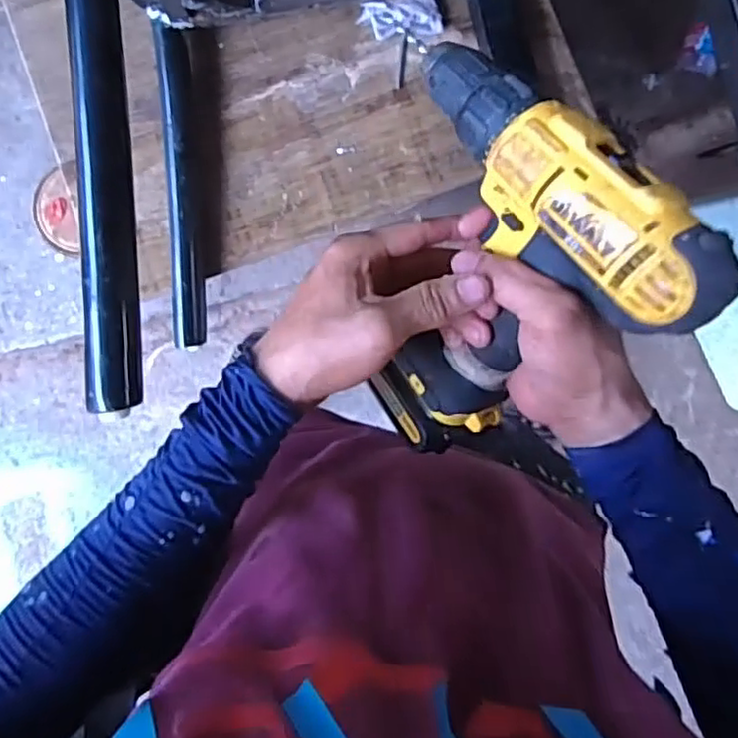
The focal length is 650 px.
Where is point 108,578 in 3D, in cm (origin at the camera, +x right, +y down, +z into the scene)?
(-13.7, 10.4, 35.1)

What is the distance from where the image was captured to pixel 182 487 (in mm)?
357

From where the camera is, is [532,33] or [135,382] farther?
[532,33]

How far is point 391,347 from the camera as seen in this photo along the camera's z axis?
349 millimetres

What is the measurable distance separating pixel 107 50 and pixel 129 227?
106 millimetres

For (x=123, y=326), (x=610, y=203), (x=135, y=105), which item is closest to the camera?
(x=610, y=203)

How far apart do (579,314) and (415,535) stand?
142 millimetres

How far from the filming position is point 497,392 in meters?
0.43

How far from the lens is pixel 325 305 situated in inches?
14.06

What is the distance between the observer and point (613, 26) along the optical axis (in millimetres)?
1280

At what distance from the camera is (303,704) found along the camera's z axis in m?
0.25

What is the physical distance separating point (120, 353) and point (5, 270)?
0.97 m

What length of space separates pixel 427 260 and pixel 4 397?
115.8 cm

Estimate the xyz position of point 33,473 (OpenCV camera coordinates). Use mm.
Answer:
(-681, 202, 1303)

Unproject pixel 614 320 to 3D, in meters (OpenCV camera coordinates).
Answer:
(0.117, -0.029, 0.345)

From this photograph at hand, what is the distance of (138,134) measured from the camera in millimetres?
675

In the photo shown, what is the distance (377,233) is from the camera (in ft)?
1.24

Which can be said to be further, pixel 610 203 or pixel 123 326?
pixel 123 326

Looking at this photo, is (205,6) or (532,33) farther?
(532,33)

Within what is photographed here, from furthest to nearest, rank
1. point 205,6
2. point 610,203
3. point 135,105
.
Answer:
point 135,105 → point 205,6 → point 610,203

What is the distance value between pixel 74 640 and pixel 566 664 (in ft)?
0.74

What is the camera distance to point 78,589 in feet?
1.13

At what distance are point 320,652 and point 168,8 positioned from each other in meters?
0.58
